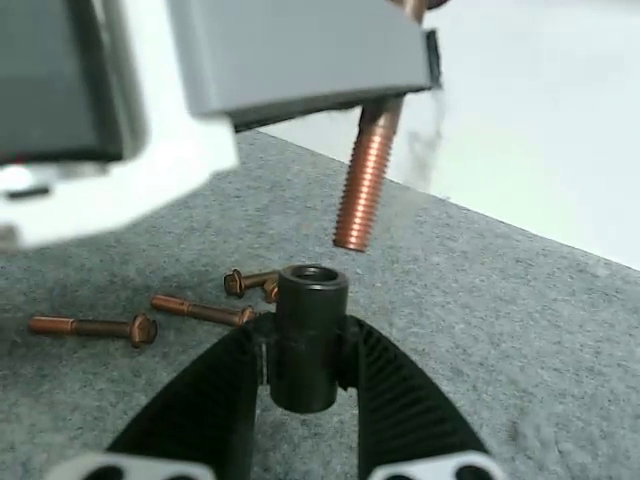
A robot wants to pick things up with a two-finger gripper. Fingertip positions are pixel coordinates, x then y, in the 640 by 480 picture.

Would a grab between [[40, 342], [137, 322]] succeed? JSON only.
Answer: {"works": false, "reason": "slips"}

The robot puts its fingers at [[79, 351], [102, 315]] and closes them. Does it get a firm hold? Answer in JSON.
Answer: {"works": true}

